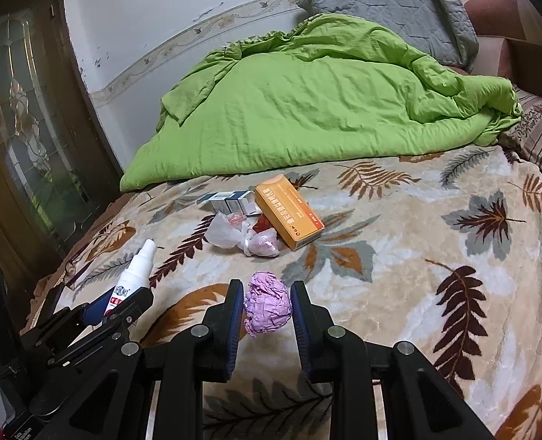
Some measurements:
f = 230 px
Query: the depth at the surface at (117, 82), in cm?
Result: Somewhere near 85.7cm.
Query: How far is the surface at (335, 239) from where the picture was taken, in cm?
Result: It's roughly 28.7cm from the lens.
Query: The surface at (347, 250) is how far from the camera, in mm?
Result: It's about 265mm away.
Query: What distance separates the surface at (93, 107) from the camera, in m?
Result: Depth: 0.849m.
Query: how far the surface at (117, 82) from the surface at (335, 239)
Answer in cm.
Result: Estimated: 128.8cm.
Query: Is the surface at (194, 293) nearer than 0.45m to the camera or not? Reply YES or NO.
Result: YES
